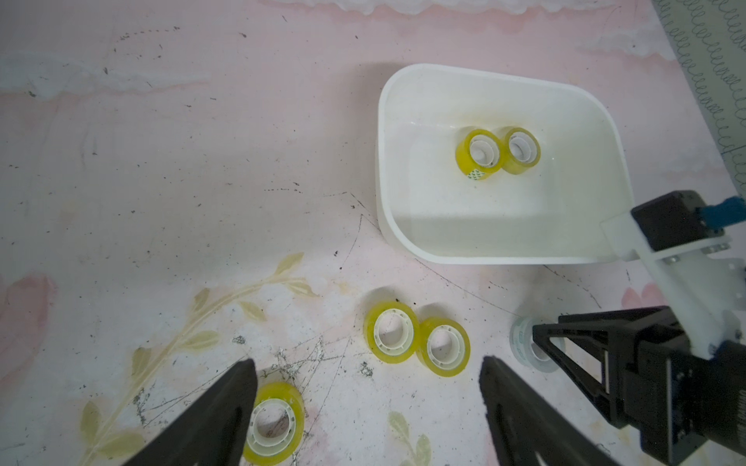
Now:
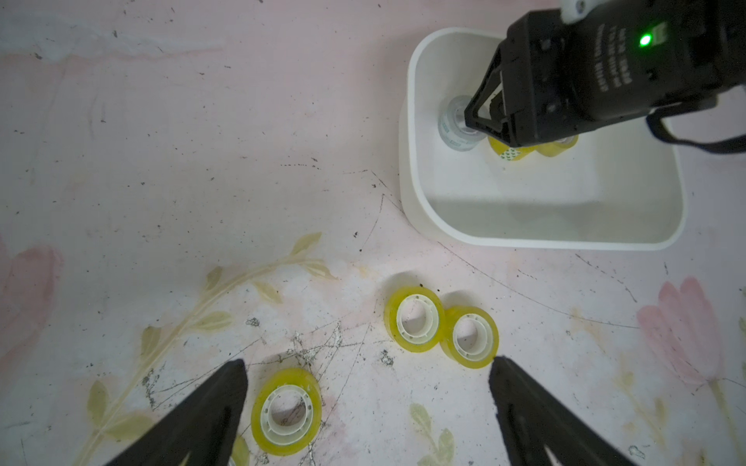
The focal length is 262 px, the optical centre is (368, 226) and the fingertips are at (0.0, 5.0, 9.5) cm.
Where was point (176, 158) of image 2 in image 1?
[165, 186]
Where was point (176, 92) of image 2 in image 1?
[165, 124]
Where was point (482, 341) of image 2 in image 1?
[455, 350]
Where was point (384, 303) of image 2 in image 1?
[363, 318]
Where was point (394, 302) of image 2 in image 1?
[372, 316]
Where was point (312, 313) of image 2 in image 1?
[295, 329]
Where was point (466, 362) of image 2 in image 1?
[440, 370]
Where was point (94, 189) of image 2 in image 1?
[86, 218]
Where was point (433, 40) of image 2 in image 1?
[402, 76]
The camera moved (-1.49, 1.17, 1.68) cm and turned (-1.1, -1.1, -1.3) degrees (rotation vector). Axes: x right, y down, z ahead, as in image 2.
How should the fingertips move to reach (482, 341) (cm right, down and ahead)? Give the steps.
Match in image 1: (455, 350)
Lens distortion: small
With the camera's turn undone = (455, 350) rotated by (1.1, 1.1, 1.3) degrees = (457, 347)
Shift in x = 457 - 482 = -25 px
Pixels from centre = 457 - 368 = 89 px
Depth = (focal length * move right - pixels from centre * move ahead) / shift = (262 * (-1.49) - 89 * 1.68) / (-25) = (-390.38 - 149.52) / (-25) = -539.9 / (-25) = 21.6 cm
Right of the camera ~ 9.4 cm
Down from the camera ~ 8.9 cm
Offset = (right, down, depth) - fingertips = (9.4, 8.9, 21.6) - (0.0, 5.0, 9.5) = (9.4, 3.9, 12.1) cm
Between the fingers? no
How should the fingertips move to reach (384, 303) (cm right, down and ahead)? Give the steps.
Match in image 1: (363, 318)
Lens distortion: small
With the camera's turn undone = (363, 318) rotated by (1.1, 1.1, 1.3) degrees = (366, 312)
Shift in x = 366 - 384 = -18 px
Pixels from centre = 366 - 368 = -2 px
Depth = (focal length * move right - pixels from centre * move ahead) / shift = (262 * (-1.49) - (-2) * 1.68) / (-18) = (-390.38 - (-3.36)) / (-18) = -387.02 / (-18) = 21.5 cm
Right of the camera ~ 1.3 cm
Down from the camera ~ 5.9 cm
Offset = (right, down, depth) - fingertips = (1.3, 5.9, 21.5) - (0.0, 5.0, 9.5) = (1.3, 0.9, 12.0) cm
Between the fingers? no
